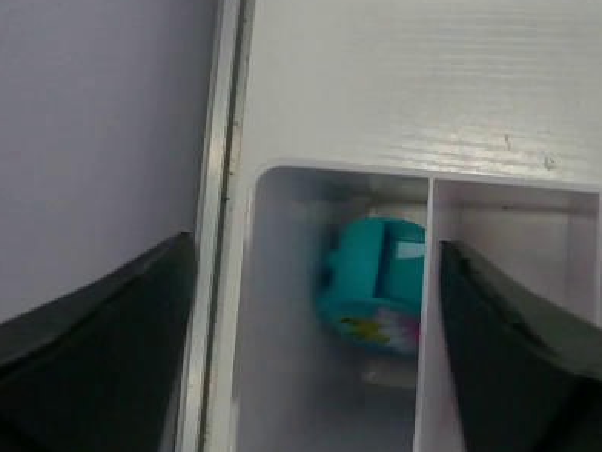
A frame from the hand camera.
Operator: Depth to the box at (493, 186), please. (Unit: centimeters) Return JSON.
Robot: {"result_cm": 18.8}
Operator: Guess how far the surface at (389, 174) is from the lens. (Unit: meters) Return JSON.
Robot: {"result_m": 0.174}
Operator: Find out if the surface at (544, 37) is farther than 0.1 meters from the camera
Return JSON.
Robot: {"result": true}
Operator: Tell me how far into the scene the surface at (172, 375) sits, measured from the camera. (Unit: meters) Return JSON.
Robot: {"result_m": 0.138}
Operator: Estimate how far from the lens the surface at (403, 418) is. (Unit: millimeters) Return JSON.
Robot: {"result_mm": 243}
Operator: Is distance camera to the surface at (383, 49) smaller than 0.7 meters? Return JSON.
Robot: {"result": true}
